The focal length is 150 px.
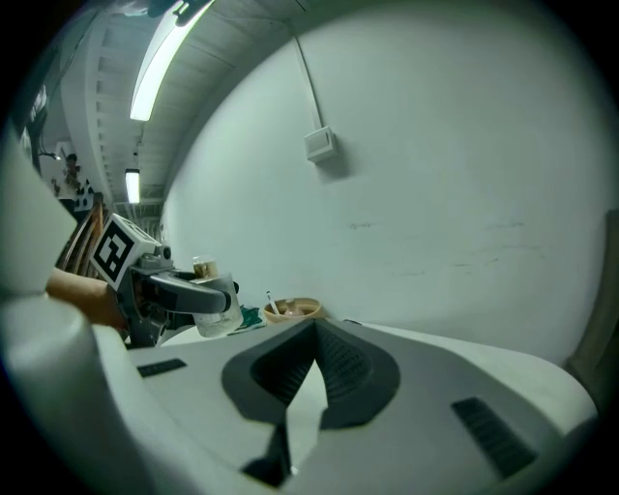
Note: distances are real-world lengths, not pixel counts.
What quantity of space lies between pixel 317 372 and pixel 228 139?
1136 millimetres

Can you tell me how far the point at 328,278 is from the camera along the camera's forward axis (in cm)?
48.5

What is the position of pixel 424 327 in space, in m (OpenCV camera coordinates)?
(0.336, 0.243, 0.340)

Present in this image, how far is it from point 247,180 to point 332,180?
0.43 m

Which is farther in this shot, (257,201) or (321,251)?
(257,201)

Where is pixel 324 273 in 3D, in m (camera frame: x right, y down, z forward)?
(0.043, 0.091, 0.489)

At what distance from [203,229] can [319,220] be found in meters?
1.00

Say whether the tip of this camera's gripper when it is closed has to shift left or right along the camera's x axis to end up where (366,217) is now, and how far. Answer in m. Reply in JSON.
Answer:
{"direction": "right", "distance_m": 0.160}

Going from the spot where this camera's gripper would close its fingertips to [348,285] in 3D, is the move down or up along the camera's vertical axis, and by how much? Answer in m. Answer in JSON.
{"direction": "down", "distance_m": 0.073}

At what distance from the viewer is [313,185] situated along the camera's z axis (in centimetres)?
46.1

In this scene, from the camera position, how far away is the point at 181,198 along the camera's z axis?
128.4 cm

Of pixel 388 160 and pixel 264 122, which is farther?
pixel 264 122

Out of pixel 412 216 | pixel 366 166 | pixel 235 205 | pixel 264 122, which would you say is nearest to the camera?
pixel 412 216

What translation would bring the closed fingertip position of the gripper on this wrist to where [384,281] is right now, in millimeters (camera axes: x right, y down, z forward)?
(218, 50, 286)

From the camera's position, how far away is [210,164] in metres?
0.82

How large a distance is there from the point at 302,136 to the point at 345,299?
590 mm

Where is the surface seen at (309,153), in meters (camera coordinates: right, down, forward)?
(-0.009, -0.287, 0.404)

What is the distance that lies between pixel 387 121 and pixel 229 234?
86.4cm

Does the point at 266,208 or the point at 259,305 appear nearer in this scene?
the point at 266,208

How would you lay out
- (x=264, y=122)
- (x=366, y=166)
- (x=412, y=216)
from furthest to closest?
(x=264, y=122), (x=366, y=166), (x=412, y=216)

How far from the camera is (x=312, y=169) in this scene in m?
0.45

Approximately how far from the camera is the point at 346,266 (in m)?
0.45

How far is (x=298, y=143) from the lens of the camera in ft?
1.52

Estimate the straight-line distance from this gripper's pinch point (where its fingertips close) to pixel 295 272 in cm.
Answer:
45.0

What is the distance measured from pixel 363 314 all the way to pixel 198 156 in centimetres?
159.3

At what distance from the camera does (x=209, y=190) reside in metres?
0.85

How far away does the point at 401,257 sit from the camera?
1.184 feet
